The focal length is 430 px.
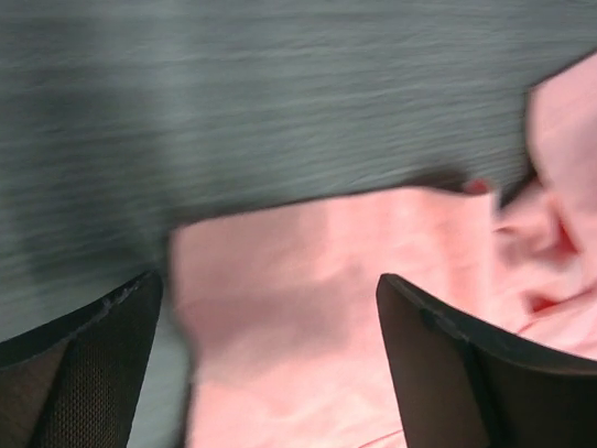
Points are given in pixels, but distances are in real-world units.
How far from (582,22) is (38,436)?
0.285 m

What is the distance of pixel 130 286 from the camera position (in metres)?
0.125

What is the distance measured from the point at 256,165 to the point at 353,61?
54 mm

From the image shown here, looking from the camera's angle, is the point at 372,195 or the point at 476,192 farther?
the point at 476,192

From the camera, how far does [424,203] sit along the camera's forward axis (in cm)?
20.1

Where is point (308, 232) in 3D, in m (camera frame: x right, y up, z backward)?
(0.004, -0.004, -0.171)

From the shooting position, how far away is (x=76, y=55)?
0.114 m

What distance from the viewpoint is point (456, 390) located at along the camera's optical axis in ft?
0.287

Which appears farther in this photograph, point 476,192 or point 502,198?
point 502,198

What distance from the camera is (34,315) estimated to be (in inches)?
5.17

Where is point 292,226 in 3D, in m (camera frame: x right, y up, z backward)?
(-0.002, -0.001, -0.167)

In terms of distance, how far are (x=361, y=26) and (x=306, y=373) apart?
14.2 centimetres

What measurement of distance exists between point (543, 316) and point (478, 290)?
0.199 feet

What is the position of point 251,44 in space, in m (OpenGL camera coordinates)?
(-0.015, 0.058, -0.140)

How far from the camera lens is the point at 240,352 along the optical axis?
0.166 m

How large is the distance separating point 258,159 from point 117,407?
9.1 cm

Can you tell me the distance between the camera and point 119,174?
0.131m

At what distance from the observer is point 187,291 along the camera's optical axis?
0.152 metres

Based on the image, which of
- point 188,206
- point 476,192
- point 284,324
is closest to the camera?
point 188,206

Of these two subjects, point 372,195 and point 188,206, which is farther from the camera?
point 372,195

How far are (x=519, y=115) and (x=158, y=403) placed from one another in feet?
0.727

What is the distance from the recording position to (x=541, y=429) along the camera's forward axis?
6.2 centimetres

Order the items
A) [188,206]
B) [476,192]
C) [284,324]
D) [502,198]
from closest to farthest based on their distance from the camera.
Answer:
[188,206]
[284,324]
[476,192]
[502,198]
